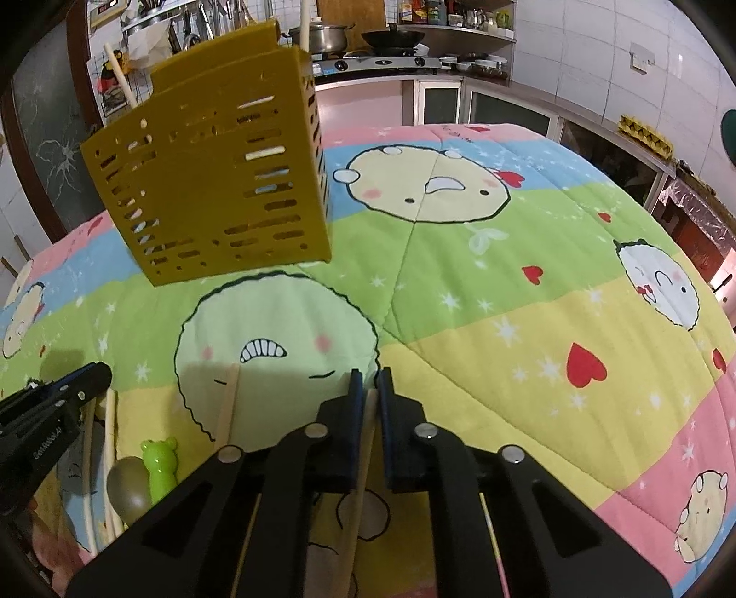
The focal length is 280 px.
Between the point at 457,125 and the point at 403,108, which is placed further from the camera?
the point at 403,108

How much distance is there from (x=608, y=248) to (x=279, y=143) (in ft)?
0.789

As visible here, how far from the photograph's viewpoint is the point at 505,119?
103.3 cm

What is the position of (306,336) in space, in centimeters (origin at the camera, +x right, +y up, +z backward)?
(-3.2, -1.8, -14.3)

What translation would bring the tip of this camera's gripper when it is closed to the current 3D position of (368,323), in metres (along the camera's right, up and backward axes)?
(-0.001, 0.026, -0.017)

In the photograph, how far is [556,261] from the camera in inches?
6.19

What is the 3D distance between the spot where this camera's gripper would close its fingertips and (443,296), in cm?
5.9

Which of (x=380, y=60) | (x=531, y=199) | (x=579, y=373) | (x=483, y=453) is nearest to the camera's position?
(x=483, y=453)

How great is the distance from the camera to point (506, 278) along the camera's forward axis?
0.497ft

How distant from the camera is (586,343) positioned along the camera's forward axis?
0.392ft

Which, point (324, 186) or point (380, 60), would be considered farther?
point (380, 60)

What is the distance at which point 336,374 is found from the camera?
13.0 cm

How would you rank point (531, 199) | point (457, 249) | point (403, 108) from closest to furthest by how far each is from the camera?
point (457, 249)
point (531, 199)
point (403, 108)

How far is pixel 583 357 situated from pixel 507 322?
49mm

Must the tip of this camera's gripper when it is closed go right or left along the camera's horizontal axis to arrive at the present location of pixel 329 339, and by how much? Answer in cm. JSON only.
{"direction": "left", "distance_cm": 2.1}

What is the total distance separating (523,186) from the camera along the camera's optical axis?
21.8 centimetres

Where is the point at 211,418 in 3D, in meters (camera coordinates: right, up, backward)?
(-0.077, -0.057, -0.115)

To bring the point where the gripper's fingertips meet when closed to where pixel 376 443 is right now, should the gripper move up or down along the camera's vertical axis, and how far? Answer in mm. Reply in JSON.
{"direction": "down", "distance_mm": 22}

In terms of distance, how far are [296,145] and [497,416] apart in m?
0.160

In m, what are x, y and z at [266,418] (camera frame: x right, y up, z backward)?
(-0.047, -0.053, -0.116)

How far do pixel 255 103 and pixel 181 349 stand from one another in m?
0.140

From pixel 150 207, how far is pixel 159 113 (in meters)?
0.063

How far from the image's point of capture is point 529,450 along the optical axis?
0.096m

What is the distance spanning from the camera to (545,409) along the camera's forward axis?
0.345 feet

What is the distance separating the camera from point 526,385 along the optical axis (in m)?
0.114

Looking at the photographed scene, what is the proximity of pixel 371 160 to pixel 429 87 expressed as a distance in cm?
119.7

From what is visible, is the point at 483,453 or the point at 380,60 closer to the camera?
the point at 483,453
